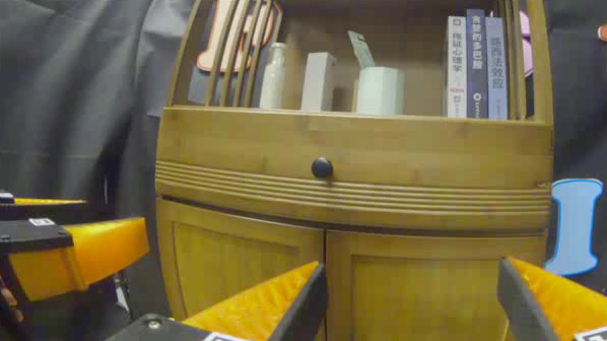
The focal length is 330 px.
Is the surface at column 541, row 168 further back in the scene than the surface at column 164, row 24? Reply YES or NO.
NO
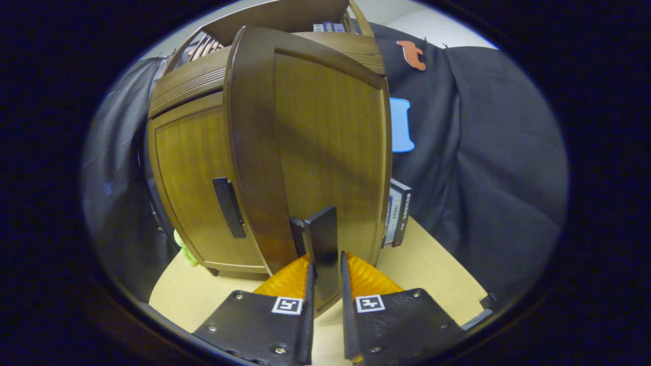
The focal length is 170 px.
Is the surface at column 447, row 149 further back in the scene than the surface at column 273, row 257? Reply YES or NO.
YES
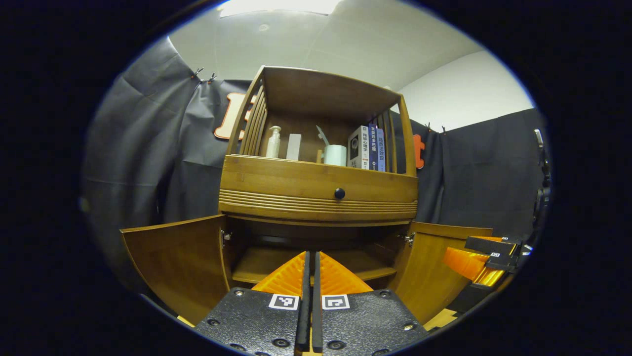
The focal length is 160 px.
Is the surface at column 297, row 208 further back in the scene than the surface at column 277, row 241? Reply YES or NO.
NO
